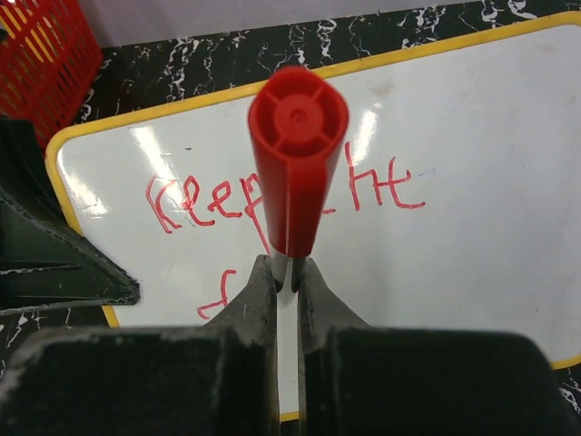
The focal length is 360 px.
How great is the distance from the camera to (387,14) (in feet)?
1.653

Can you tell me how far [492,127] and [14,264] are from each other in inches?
10.47

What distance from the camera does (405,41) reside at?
0.466 metres

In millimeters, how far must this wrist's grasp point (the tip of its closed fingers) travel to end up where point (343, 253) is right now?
65

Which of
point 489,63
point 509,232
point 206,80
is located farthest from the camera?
point 206,80

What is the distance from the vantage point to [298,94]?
4.8 cm

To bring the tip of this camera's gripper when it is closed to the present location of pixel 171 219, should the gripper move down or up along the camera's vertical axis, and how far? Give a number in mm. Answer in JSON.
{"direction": "up", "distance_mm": 21}

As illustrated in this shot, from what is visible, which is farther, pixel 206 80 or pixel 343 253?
pixel 206 80

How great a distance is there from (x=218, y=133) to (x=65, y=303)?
0.129 metres

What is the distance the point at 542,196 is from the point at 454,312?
8.4 cm

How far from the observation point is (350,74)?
0.181m

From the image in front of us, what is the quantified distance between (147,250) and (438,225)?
0.548ft

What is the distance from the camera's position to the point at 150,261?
0.676ft

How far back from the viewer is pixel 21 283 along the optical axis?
0.193 meters

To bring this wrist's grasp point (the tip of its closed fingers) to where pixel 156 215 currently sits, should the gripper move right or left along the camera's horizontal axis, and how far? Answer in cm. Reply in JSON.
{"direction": "left", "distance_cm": 7.5}

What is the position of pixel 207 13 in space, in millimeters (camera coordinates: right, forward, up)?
(-126, 512, 303)

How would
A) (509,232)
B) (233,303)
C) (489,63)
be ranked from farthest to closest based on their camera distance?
(509,232)
(489,63)
(233,303)

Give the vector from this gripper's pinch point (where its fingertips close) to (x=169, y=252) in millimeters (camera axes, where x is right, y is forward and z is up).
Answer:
(-70, 55, 2)

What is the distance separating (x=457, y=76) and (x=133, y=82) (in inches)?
18.18

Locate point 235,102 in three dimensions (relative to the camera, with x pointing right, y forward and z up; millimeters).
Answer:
(-30, 184, 62)

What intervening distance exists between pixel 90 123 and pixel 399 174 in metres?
0.168

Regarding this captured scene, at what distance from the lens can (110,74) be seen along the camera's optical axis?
0.519 meters

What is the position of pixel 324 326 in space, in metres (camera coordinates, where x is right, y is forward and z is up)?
(0.007, 0.080, -0.024)

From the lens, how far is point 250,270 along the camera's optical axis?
20.8cm

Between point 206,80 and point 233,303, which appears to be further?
point 206,80

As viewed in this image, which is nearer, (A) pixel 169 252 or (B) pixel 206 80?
(A) pixel 169 252

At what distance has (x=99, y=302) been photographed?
0.203 m
